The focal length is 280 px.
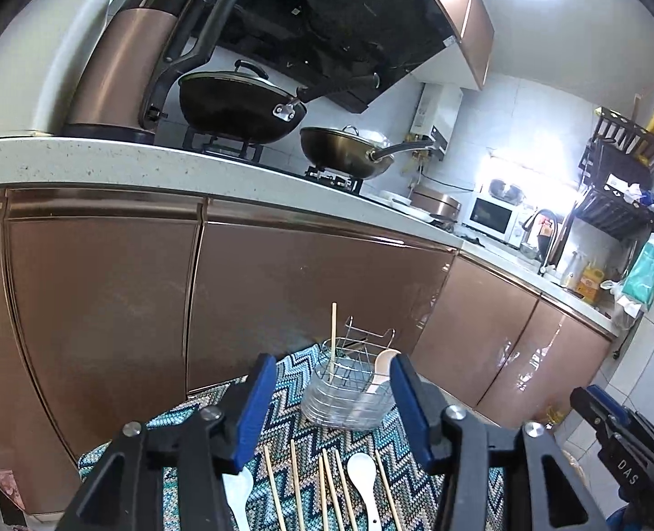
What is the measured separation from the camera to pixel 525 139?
4.448 feet

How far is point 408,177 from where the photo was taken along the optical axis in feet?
5.597

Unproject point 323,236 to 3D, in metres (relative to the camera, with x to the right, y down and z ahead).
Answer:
(-0.006, -0.053, 0.498)

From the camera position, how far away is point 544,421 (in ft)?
2.597

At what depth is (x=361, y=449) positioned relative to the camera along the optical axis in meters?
0.365

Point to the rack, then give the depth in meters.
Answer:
[347, 389], 0.371 meters

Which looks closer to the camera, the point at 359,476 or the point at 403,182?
the point at 359,476

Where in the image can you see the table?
(177, 417)

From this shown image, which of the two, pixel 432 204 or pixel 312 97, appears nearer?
pixel 312 97

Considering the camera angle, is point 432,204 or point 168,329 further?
point 432,204

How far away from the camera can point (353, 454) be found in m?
0.351

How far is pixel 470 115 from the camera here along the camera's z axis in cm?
158.0

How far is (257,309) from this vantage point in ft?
1.489

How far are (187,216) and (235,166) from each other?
8.5cm

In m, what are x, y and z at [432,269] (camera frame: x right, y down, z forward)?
(0.409, 0.010, 1.024)

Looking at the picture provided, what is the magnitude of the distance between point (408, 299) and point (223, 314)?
725mm

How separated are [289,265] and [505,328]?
3.510ft

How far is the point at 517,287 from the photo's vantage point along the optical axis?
1011 millimetres

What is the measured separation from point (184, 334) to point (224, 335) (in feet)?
0.245
